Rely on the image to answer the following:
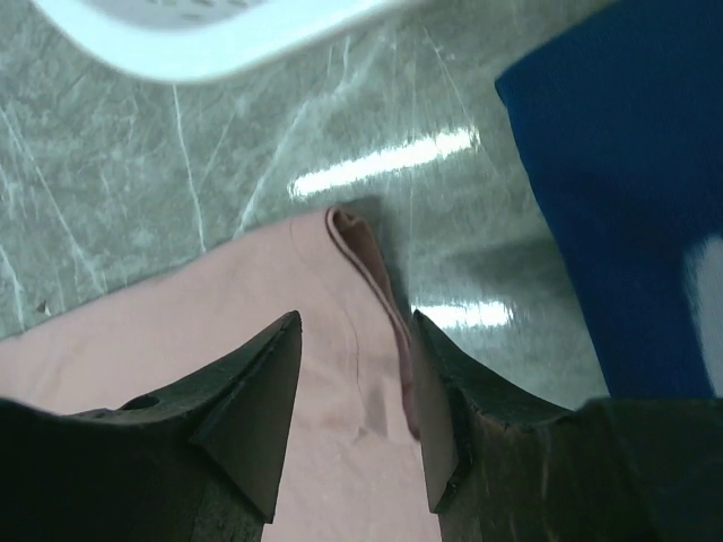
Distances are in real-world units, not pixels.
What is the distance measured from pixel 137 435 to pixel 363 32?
152 millimetres

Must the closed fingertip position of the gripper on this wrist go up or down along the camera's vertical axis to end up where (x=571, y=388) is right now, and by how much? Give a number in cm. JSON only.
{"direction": "down", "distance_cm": 2.5}

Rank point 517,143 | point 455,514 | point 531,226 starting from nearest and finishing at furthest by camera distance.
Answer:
1. point 455,514
2. point 517,143
3. point 531,226

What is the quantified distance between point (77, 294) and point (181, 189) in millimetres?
154

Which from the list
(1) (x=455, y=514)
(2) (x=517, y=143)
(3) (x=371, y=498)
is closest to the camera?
(1) (x=455, y=514)

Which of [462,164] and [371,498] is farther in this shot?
[371,498]

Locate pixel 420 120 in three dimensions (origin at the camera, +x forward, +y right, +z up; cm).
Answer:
(15.8, 1.8, 5.3)

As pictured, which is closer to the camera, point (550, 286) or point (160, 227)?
point (550, 286)

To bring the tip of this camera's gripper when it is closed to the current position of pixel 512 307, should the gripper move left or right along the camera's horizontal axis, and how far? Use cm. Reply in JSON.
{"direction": "right", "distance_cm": 5.7}

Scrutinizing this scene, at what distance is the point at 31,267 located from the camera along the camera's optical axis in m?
0.337

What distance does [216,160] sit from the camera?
0.693ft

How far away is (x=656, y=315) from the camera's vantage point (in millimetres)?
116

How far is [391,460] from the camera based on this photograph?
215 millimetres

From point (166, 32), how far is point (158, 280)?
196mm

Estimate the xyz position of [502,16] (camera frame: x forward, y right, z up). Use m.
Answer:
(0.135, 0.040, 0.078)

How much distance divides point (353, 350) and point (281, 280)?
0.045m

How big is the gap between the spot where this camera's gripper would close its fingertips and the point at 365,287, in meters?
0.029

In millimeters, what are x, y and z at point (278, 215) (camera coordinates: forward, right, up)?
(203, -42, 24)

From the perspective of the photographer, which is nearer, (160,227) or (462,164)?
(462,164)

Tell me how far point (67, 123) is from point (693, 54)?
0.989ft

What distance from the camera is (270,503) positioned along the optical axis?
0.353ft

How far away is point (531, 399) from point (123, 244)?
0.263 meters

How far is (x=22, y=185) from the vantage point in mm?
307

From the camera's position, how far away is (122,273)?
0.279 metres

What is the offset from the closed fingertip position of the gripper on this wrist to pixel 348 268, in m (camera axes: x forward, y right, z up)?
(0.023, -0.003, 0.019)

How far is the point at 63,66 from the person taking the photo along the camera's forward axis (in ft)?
0.803

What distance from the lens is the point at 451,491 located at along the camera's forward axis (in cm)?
7.7
